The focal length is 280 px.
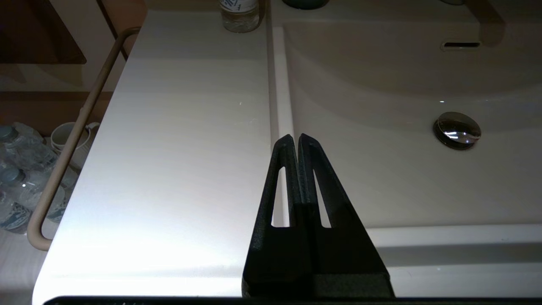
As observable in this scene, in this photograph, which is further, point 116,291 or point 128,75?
point 128,75

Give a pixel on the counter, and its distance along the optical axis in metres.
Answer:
[181, 148], 0.325 metres

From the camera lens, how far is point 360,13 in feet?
1.383

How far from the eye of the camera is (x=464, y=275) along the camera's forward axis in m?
0.248

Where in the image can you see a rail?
(67, 148)

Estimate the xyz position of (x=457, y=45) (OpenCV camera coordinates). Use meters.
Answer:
(0.306, -0.182, 0.439)

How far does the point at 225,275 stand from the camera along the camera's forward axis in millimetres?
244

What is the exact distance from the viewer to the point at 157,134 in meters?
0.334

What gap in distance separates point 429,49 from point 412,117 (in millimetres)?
112

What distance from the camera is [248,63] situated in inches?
16.73

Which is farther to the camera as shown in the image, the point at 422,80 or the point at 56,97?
the point at 56,97

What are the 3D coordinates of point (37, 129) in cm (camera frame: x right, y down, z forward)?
(-65.7, -7.8, 75.8)

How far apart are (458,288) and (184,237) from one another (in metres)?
0.258

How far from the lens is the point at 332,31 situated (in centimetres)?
41.7

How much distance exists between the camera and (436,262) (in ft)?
0.806

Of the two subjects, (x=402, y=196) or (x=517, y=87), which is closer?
(x=402, y=196)

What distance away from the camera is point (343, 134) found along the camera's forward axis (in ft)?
1.370

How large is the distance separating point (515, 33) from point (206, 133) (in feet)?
1.674

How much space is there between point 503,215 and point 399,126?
18.9 cm
